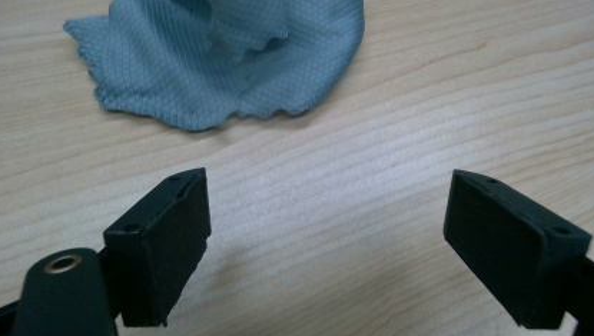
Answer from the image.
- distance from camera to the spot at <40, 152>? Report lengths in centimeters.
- 13.2 cm
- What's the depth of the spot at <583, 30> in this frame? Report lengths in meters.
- 0.189 m
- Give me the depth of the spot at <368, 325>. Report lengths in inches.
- 4.1 in
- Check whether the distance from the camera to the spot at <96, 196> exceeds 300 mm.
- No
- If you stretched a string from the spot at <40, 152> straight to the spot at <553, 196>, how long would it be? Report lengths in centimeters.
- 22.0 cm
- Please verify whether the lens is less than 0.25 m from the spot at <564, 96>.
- Yes
